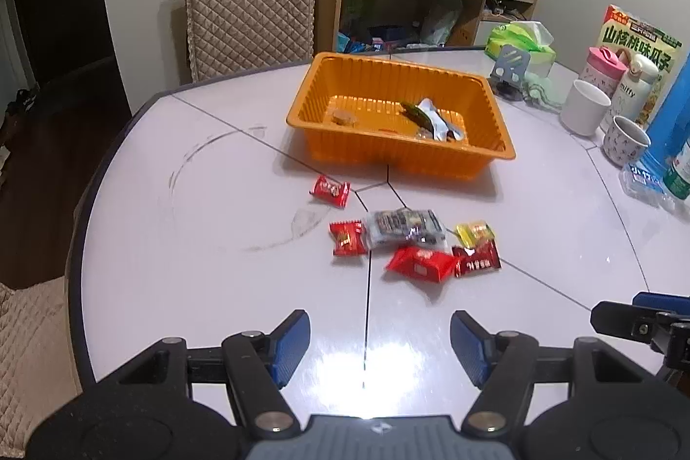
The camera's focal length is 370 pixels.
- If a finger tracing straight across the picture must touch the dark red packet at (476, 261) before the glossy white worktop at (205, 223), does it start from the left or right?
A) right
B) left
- A)
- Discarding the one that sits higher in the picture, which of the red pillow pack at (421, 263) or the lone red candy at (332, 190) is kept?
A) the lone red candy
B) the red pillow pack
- B)
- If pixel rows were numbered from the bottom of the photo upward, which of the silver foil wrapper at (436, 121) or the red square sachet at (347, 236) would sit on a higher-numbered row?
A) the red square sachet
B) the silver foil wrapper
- B)
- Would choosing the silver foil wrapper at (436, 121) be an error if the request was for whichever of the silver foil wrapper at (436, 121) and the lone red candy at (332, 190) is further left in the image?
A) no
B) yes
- B)
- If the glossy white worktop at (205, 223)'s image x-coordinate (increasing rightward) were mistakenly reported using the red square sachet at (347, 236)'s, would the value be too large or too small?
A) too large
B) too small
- A)
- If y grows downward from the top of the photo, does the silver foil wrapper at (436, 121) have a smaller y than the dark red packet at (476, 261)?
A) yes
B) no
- A)
